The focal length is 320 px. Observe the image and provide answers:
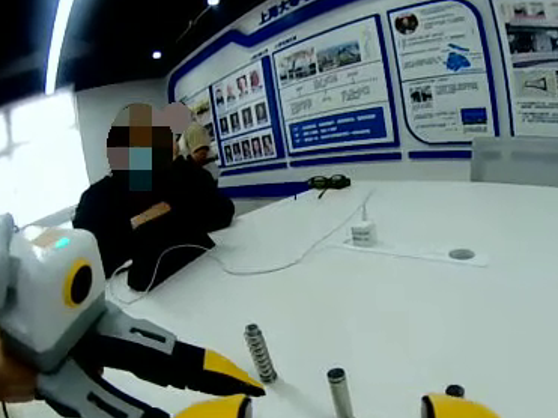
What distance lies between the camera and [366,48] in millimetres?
2167

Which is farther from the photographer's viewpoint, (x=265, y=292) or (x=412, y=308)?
(x=265, y=292)

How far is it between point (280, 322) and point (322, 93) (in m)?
2.534

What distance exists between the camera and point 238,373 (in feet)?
0.632

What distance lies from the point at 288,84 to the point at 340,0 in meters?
0.946

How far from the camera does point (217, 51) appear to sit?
347.4 cm

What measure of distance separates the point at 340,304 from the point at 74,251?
30.1 cm

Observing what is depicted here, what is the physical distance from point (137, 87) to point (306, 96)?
10.186ft

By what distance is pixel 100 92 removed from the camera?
3.988 m

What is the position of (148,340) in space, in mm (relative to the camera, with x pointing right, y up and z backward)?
(-92, -84, -187)

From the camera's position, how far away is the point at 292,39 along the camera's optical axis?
104.27 inches

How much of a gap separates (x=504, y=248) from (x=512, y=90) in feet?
5.727

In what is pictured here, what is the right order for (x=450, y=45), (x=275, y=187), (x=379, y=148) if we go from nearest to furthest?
(x=450, y=45) < (x=379, y=148) < (x=275, y=187)

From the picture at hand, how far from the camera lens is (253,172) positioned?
3.592 meters

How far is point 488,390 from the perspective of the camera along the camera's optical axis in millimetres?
171

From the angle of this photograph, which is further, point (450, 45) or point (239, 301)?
point (450, 45)

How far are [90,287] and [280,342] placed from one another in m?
0.213

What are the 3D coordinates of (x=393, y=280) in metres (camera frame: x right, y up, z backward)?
(0.149, -0.093, -0.388)

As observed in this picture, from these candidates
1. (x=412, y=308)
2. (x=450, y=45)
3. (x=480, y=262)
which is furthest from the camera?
(x=450, y=45)

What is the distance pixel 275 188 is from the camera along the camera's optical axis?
3.408 m

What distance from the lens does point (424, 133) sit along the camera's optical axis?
2.043 metres

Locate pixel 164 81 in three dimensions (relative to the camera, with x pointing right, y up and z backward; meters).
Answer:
(-1.915, 2.079, -4.642)

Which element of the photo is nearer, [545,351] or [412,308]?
[545,351]
